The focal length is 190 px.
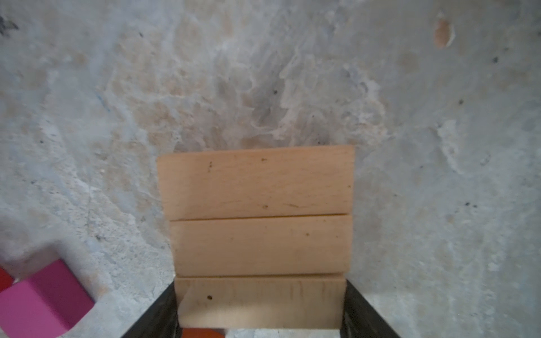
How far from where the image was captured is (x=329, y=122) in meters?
0.082

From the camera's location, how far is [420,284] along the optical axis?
98 mm

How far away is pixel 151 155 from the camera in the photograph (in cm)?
8.6

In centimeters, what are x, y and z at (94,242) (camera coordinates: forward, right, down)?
(9.6, -8.4, 2.8)

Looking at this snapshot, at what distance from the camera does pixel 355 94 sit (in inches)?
3.14

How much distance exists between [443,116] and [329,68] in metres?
0.053

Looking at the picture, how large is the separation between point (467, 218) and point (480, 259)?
0.91 inches

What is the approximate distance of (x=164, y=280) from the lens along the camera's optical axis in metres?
0.099

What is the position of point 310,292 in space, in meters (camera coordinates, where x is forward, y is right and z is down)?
(0.080, 0.021, 0.044)

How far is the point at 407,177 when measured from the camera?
87 mm

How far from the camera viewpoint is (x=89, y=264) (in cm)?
9.8

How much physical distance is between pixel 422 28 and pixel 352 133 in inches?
1.75

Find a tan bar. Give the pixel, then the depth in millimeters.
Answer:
[261, 305], 81 millimeters

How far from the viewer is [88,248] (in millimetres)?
96
